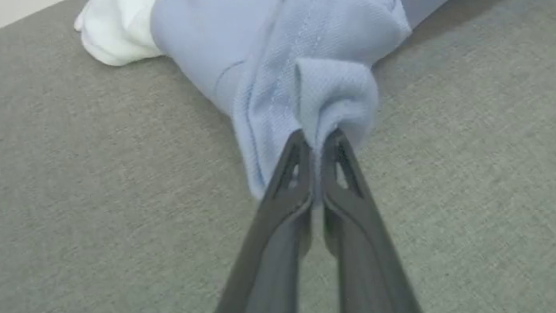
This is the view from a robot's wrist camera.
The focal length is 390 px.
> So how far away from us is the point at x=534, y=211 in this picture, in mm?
172 millimeters from the camera.
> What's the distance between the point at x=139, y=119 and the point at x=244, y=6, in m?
~0.089 meters
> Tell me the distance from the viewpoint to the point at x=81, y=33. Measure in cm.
Looks like 27.6 centimeters.
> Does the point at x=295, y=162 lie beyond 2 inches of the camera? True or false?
true
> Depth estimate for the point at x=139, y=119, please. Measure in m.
It's about 0.223 meters away.
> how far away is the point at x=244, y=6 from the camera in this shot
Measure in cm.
I'd say 22.3 centimeters.
